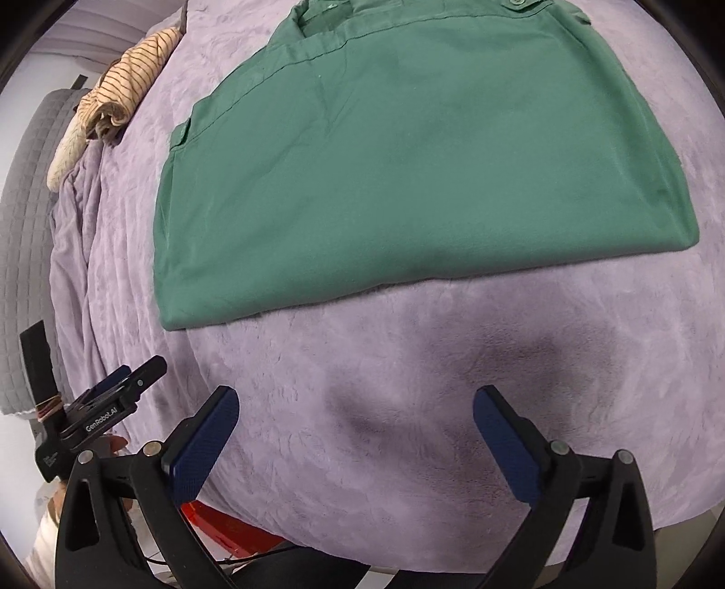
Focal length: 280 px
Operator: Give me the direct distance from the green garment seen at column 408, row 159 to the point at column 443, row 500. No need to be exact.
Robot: 219 millimeters
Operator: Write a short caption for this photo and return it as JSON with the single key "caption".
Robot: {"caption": "A folded green garment on a pale purple blanket, seen from above a pair of open gripper jaws"}
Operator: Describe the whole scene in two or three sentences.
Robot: A green piece of clothing lies folded on a surface covered with a soft, pale purple blanket. Two open black gripper jaws with dark blue pads reach in from the bottom, and another black gripper device is visible at the left. A rolled, striped tan fabric item and a grey quilted surface are near the upper left, and something red shows at the bottom.
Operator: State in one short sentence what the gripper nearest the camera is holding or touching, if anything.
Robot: The gripper's jaws are open and not holding anything.
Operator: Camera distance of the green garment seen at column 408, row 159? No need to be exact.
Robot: 148 millimeters
